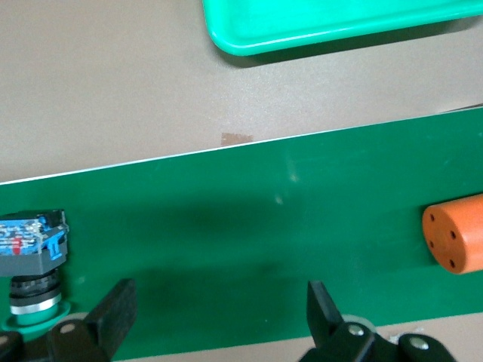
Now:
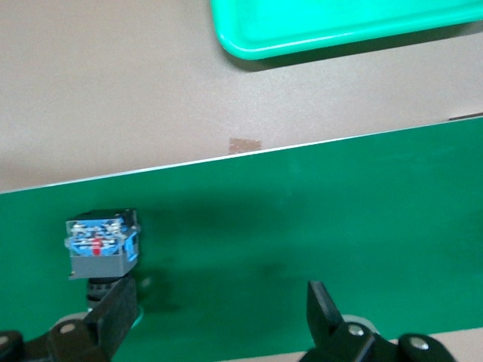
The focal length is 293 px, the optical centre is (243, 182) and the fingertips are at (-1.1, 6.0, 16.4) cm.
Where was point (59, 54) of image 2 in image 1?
[55, 51]
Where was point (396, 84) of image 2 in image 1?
[384, 80]
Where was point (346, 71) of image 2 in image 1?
[335, 67]
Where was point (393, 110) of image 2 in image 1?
[381, 105]
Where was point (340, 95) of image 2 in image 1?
[330, 90]
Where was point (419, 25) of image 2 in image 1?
[404, 22]
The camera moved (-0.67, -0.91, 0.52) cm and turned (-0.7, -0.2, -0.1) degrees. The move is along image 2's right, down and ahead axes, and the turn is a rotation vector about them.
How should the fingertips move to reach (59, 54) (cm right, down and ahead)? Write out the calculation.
Match in image 1: (55, 51)
Lens distortion: small
With the camera's turn undone = (55, 51) rotated by (0.7, 0.2, 0.1) degrees = (56, 47)
Shift in y = 47 - 54 = -7 px, too small to triangulate
Estimated depth ≈ 26.2 cm
Right of the camera ≈ -16.7 cm
Down from the camera ≈ -11.6 cm
Offset = (right, down, depth) - fingertips = (-16.7, -11.6, 26.2) - (-1.1, 6.0, 16.4) = (-15.6, -17.6, 9.8) cm
Between the fingers? no
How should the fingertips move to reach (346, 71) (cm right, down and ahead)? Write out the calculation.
Match in image 1: (335, 67)
Lens distortion: small
With the camera's turn undone = (335, 67) rotated by (0.7, 0.2, 0.1) degrees = (337, 63)
Shift in x = 337 - 346 = -9 px, too small to triangulate
Estimated depth ≈ 25.7 cm
Right of the camera = (x - centre x) * depth / focal length = (346 - 243) * 25.7 / 293 = 9.0 cm
Down from the camera = (y - centre y) * depth / focal length = (71 - 182) * 25.7 / 293 = -9.7 cm
Offset = (right, down, depth) - fingertips = (9.0, -9.7, 25.7) - (-1.1, 6.0, 16.4) = (10.1, -15.7, 9.3) cm
Between the fingers? no
